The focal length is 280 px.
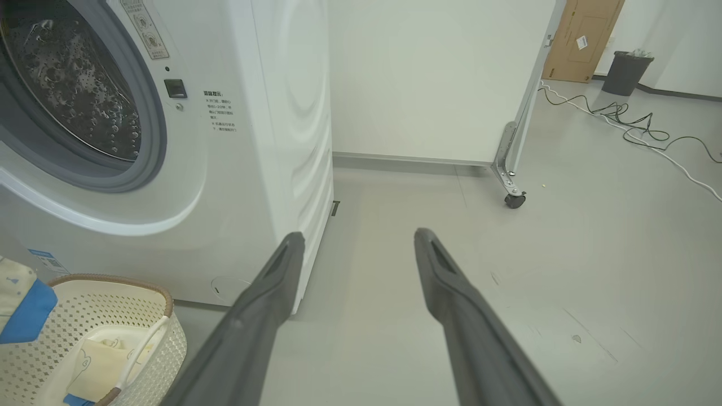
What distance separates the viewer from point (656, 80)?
229.3 cm

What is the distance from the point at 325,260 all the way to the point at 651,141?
5.977 ft

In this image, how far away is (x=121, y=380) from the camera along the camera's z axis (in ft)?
1.182

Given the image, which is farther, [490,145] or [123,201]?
[490,145]

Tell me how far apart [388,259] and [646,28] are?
3.439 m

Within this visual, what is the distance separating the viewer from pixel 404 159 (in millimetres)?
1065

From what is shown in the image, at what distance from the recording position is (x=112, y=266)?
0.546 meters

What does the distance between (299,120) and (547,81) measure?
8.920ft

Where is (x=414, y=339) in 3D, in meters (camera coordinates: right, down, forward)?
(0.110, 0.283, 0.579)

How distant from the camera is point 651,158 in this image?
126.5 centimetres

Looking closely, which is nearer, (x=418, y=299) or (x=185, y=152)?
(x=185, y=152)

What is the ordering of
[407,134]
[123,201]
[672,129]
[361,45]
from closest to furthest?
[123,201], [361,45], [407,134], [672,129]

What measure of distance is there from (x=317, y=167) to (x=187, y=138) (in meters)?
0.316

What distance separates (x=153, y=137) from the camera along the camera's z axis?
0.371 metres

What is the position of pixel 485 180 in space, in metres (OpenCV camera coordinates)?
(0.477, -0.086, 1.076)

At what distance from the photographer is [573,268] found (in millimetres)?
735

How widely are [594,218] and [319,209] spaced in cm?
88.8

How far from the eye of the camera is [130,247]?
49.8 centimetres

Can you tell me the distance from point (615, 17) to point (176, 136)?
3.398 meters

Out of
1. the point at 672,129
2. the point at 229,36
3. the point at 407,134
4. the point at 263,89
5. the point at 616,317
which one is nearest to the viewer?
the point at 229,36

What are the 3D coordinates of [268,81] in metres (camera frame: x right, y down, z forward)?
(-0.119, -0.155, 0.353)

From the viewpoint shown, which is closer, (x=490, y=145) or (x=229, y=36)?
(x=229, y=36)

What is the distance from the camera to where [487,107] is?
3.054ft
